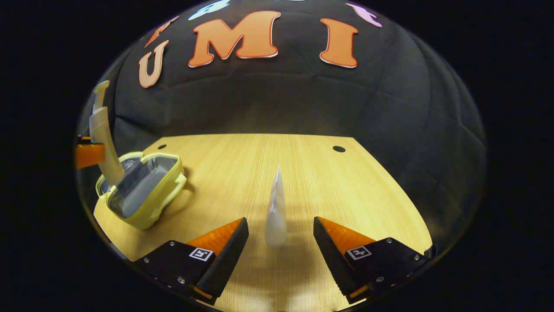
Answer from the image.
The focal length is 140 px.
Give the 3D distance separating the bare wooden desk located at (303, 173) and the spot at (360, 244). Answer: About 319 mm
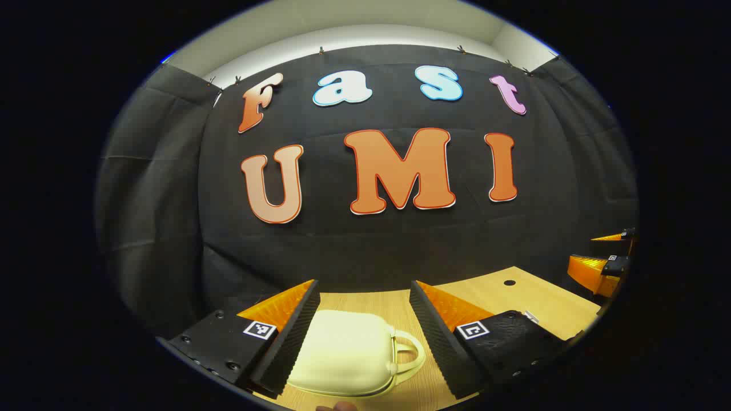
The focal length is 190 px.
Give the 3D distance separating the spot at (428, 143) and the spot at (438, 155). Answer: About 58 mm
